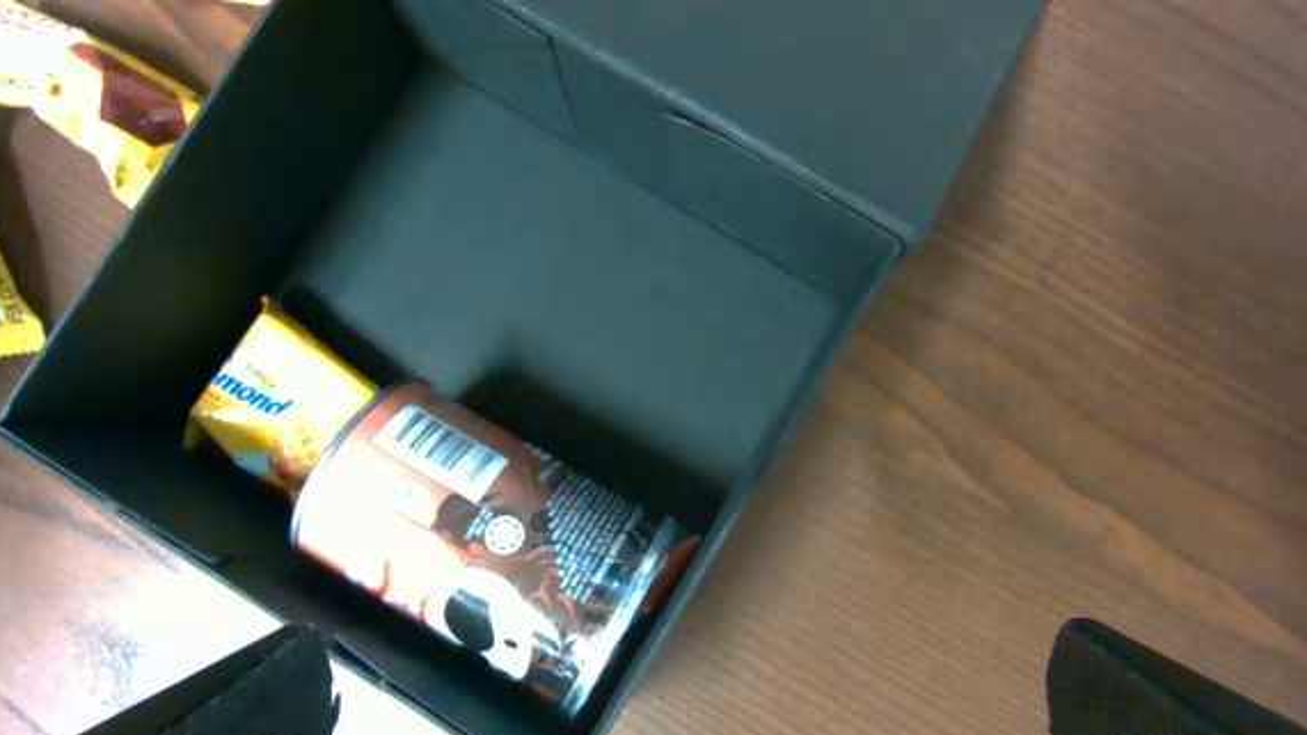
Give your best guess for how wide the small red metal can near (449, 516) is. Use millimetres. 62
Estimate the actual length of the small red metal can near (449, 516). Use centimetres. 10.1
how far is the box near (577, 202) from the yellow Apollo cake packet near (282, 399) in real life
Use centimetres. 12.8
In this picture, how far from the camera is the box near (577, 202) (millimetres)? 288
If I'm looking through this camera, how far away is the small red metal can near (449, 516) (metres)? 0.213
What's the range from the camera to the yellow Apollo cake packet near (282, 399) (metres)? 0.255
